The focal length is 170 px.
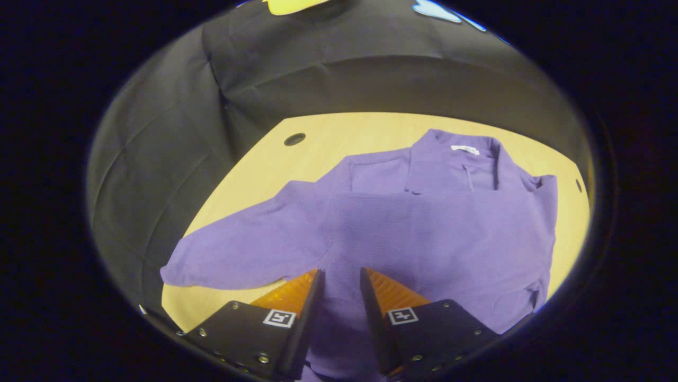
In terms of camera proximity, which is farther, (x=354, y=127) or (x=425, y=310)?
(x=354, y=127)

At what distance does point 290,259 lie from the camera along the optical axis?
174mm

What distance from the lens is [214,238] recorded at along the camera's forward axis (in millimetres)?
224

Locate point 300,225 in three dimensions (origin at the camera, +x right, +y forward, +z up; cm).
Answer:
(-5.0, 20.9, -4.4)

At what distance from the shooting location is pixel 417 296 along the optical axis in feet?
0.261

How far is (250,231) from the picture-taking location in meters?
0.221

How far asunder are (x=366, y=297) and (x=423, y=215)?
4.70 inches

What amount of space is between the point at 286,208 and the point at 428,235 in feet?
0.613

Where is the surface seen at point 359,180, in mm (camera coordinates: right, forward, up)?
(28, 237, 23)

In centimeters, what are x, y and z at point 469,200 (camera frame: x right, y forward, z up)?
(15.6, 16.3, -0.8)

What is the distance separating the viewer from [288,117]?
51.7 centimetres

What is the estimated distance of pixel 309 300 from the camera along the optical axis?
0.086 m

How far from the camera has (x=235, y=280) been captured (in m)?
0.170

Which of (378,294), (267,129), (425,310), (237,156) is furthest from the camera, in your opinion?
(237,156)

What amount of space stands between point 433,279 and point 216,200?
0.413 meters

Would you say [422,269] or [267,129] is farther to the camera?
[267,129]

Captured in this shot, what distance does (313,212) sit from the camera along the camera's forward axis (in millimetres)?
215

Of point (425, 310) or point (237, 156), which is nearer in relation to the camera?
point (425, 310)

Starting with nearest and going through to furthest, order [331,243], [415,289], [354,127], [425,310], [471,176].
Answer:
[425,310] < [415,289] < [331,243] < [471,176] < [354,127]

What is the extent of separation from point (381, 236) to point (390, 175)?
108 mm

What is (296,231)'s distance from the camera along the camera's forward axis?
205 mm

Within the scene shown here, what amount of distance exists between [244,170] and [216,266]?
0.257 m

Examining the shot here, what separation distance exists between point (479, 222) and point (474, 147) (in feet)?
0.561
